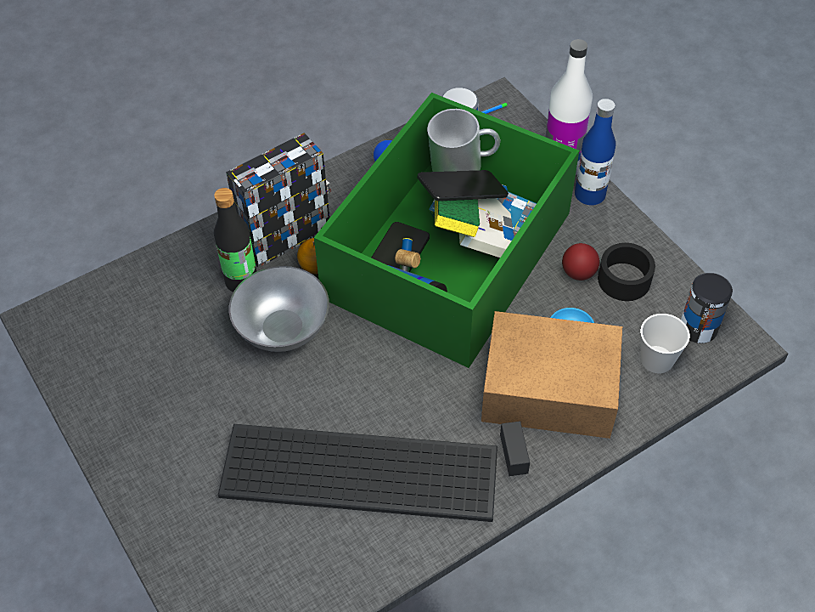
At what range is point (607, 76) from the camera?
3674mm

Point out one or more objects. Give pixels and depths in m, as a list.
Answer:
- box [281, 197]: 1.956 m

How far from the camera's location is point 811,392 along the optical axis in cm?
295.7

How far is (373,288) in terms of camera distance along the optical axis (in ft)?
6.213

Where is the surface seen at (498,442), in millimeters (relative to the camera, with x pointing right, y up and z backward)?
(149, -223, -1835)

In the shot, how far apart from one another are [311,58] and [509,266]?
6.779ft

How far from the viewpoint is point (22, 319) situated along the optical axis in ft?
6.531

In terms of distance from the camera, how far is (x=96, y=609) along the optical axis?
2.625 metres

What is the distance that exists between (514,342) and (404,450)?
0.252 m

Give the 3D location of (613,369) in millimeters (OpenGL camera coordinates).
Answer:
(331, -102, -1805)

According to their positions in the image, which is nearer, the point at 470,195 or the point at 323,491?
the point at 323,491

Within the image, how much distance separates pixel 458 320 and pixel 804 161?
2.027 m

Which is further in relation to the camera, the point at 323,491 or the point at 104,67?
the point at 104,67

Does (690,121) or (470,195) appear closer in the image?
(470,195)

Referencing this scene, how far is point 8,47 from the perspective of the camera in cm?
378.8

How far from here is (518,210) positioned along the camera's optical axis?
6.713ft

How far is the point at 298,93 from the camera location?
11.945ft

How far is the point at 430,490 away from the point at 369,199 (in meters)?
0.541
